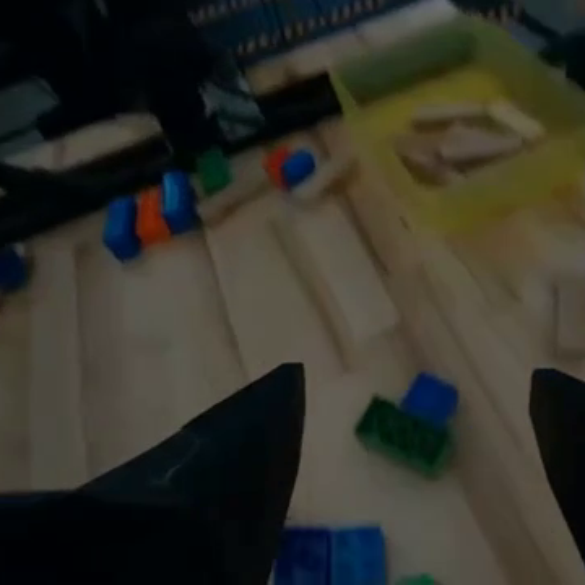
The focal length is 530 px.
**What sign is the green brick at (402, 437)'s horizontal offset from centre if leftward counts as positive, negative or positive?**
negative

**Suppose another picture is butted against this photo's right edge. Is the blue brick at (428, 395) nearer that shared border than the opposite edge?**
yes

